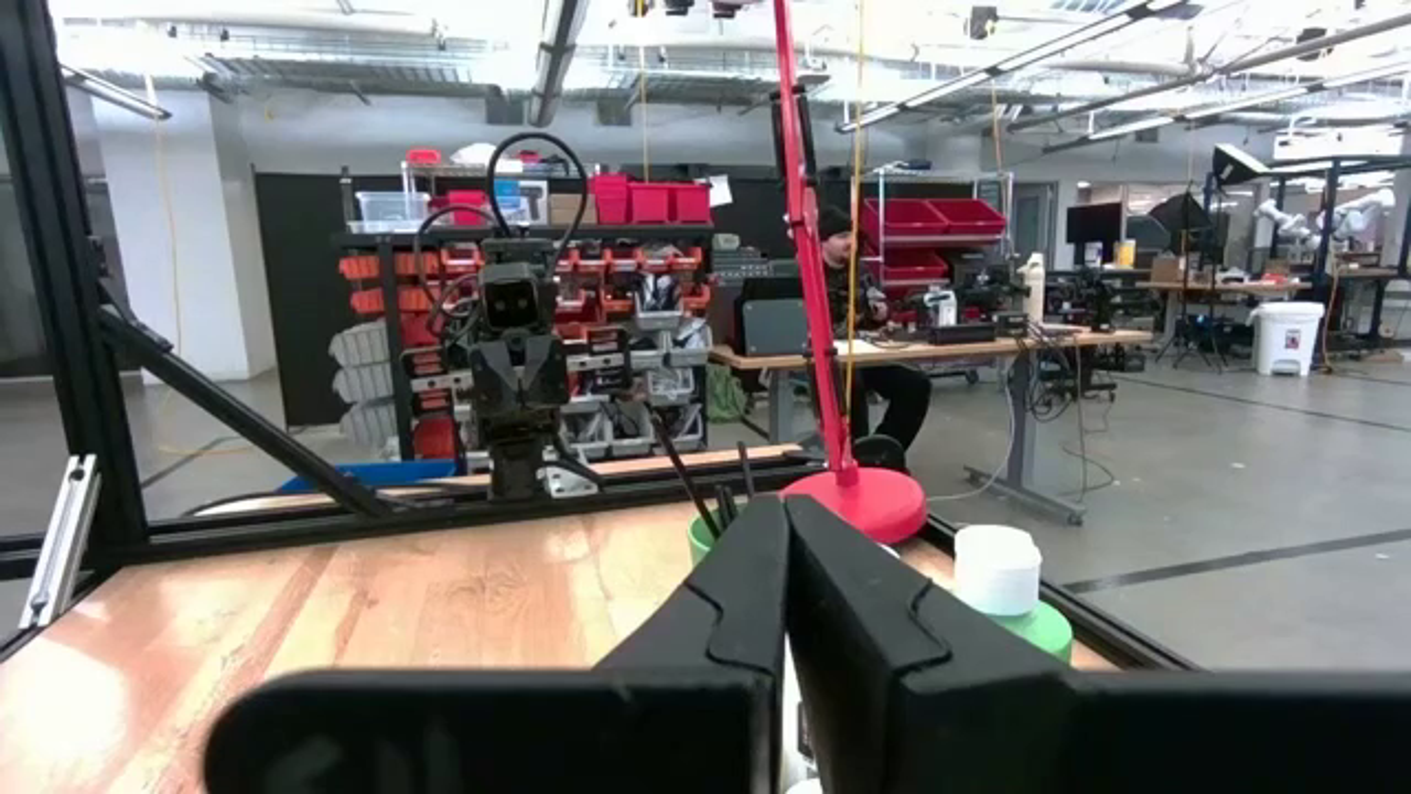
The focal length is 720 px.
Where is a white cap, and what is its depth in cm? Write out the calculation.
Position in the image: (997, 552)
Edges: (955, 570), (1039, 570)
Size in pixels = 1039 - 955 = 84 px
Actual size ≈ 2.6 cm
Depth = focal length × actual size / size in pixels = 720 × 2.6 / 84 = 22.3 cm
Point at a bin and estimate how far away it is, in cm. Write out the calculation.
Position in the image: (1286, 320)
Edges: (1287, 303), (1287, 371)
Size in pixels = 371 - 303 = 68 px
Actual size ≈ 48.2 cm
Depth = focal length × actual size / size in pixels = 720 × 48.2 / 68 = 510.4 cm
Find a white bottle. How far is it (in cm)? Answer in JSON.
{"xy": [1030, 267], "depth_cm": 294.9}
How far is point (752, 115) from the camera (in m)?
4.953
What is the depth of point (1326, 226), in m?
4.888
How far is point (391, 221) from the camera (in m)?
2.402
